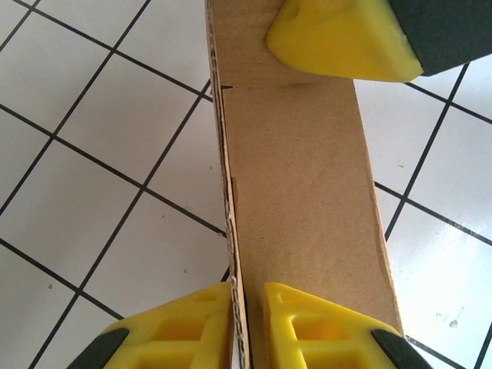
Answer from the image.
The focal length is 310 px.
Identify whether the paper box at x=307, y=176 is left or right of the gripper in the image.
right
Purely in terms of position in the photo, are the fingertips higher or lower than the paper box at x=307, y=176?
lower
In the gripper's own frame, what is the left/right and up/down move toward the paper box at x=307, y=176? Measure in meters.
right 0.020 meters, up 0.029 meters
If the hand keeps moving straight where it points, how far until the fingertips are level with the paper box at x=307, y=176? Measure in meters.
0.025 meters
